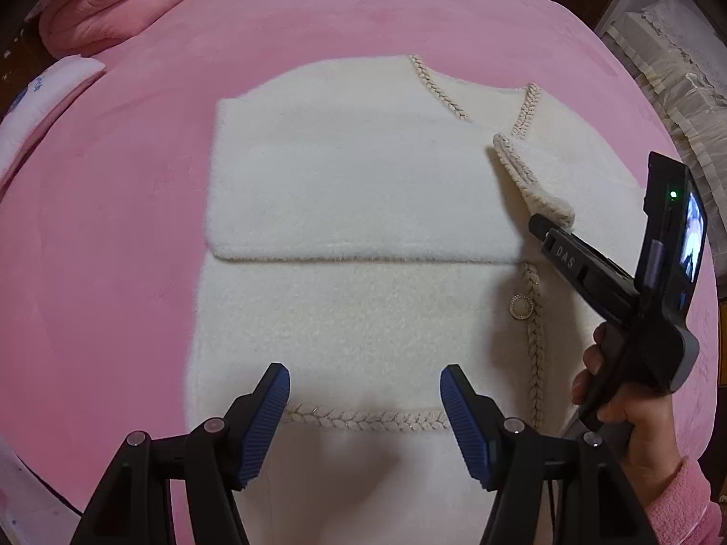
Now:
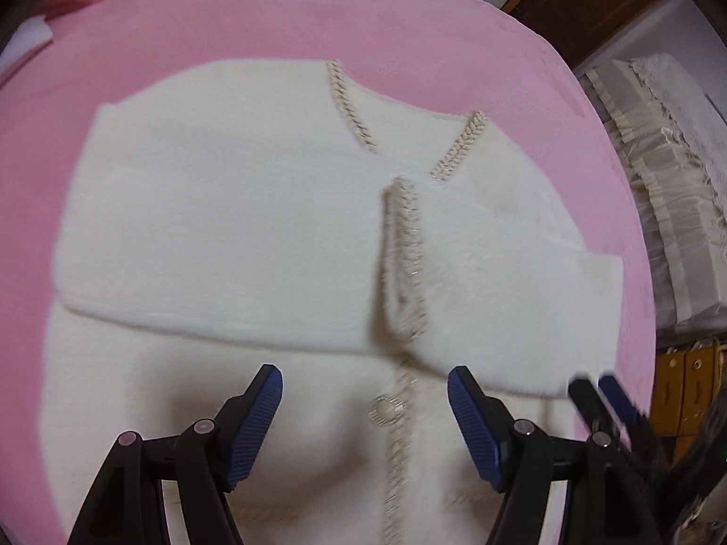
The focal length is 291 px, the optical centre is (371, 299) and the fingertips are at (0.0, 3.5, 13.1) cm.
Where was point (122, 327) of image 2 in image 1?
[290, 264]
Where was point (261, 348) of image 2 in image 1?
[426, 263]
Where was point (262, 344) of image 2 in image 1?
[426, 259]
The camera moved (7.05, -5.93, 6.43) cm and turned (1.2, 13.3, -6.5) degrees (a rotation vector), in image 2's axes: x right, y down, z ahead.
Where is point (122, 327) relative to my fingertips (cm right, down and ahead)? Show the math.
In image 1: (290, 264)
Lens distortion: too large to triangulate
Estimated depth ≈ 15.1 cm
Right of the camera ≈ -17.9 cm
Down from the camera ≈ 2.0 cm
From the fingertips = (right, down, depth) - fingertips = (-17.9, 2.0, 15.1) - (0.0, 3.5, 13.1) = (-17.9, -1.5, 2.0) cm
Would the fingertips close on that exact spot? no
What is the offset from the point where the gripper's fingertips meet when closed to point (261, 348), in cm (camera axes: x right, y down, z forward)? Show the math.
In image 1: (426, 263)
Lens distortion: too large to triangulate
Estimated depth ≈ 18.7 cm
Right of the camera ≈ -7.5 cm
Down from the camera ≈ 3.4 cm
From the fingertips = (right, down, depth) - fingertips = (-7.5, 3.4, 18.7) - (0.0, 3.5, 13.1) = (-7.5, -0.1, 5.6) cm
Would the fingertips close on that exact spot? no
